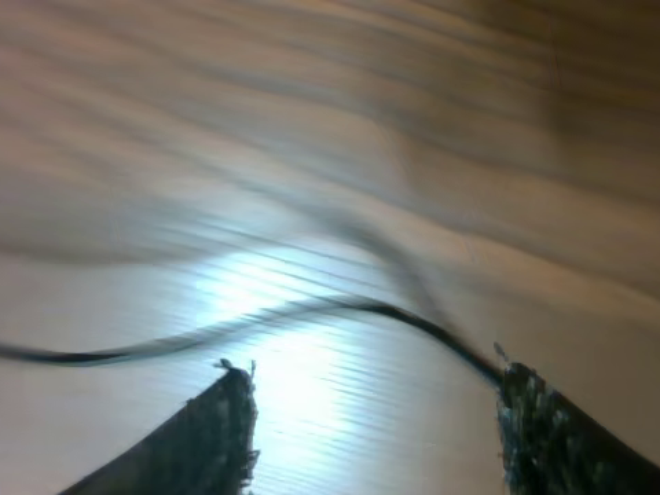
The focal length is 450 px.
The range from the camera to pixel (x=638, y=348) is 16.2 centimeters.
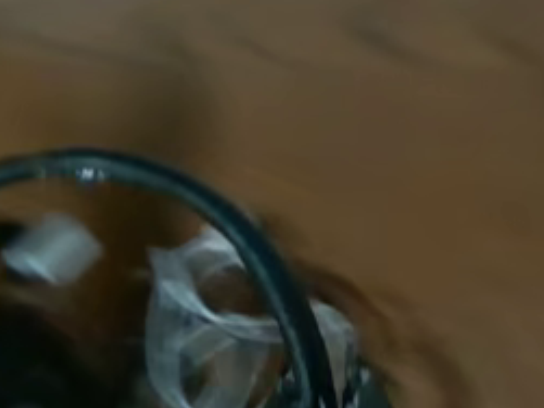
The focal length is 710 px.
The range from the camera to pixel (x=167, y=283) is 44.8 centimeters.
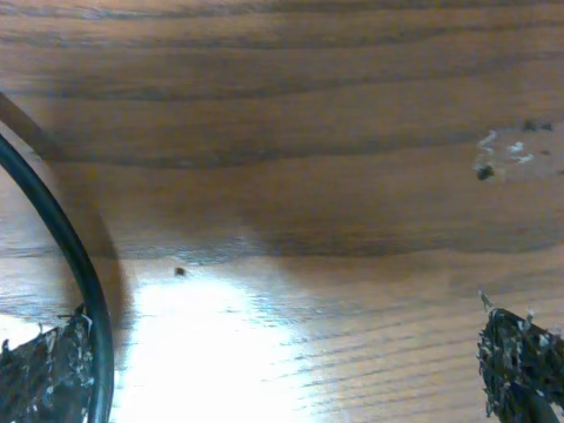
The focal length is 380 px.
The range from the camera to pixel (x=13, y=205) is 9.7 centimeters.
